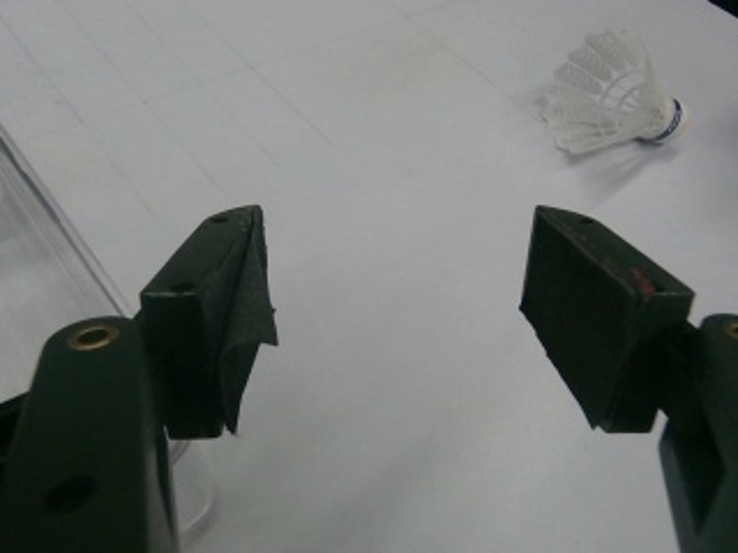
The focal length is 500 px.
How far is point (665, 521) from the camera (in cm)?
17.4
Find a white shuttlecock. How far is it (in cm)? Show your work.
Location: (610, 107)
Edge pixels: (603, 33), (618, 140)
Apparent size = √((618 − 603)² + (140 − 33)²) = 108 px
Real size ≈ 5.9 cm
Depth = focal length × real size ÷ apparent size = 500 × 5.9 ÷ 108 = 27.3 cm
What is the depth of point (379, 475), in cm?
16.4
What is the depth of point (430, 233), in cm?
22.6
